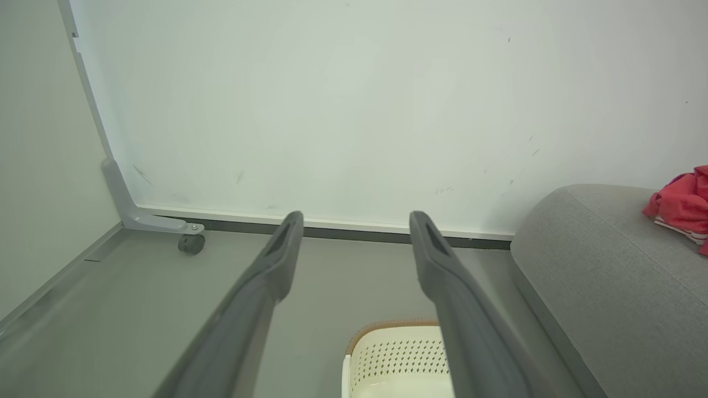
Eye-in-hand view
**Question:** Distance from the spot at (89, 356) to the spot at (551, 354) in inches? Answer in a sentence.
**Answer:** The straight-line distance between the spot at (551, 354) and the spot at (89, 356) is 38.2 inches.

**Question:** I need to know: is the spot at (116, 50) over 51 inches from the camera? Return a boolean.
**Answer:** false

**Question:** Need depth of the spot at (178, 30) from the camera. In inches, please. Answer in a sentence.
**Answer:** In camera coordinates, the spot at (178, 30) has a depth of 21.1 inches.

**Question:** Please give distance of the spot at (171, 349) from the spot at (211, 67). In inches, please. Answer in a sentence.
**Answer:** A string stretched from the spot at (171, 349) to the spot at (211, 67) would measure 23.6 inches.

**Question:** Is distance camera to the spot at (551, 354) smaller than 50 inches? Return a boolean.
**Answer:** true

